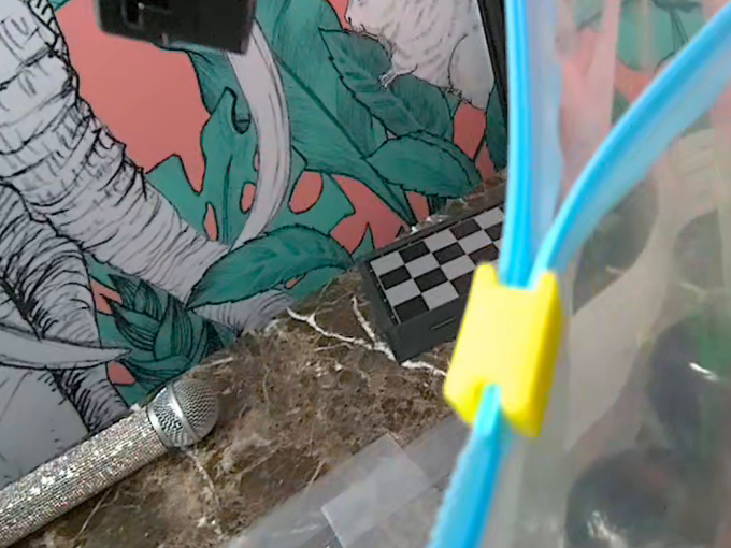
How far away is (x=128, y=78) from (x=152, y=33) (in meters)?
0.570

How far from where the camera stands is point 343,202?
2.683ft

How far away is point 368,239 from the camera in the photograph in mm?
850

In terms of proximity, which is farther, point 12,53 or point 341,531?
point 12,53

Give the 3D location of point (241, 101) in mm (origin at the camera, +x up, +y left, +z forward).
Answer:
(156, 113, 731)

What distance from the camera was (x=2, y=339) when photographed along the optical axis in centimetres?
70.5

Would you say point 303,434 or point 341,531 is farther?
point 303,434

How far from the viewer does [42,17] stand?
638mm

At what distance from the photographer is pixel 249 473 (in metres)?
0.596

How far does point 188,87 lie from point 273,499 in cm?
35.9

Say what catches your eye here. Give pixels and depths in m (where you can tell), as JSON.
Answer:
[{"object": "yellow slider", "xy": [505, 348]}, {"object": "glitter microphone", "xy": [66, 489], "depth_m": 0.618}]

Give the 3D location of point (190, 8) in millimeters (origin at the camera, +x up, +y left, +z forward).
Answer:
(46, 31, 140)

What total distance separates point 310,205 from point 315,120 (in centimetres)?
8.6

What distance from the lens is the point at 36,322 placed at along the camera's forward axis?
712 mm

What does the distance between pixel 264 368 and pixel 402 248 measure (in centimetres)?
16.4

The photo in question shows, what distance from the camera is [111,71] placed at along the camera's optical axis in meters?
0.673

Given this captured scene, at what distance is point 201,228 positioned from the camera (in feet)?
2.471
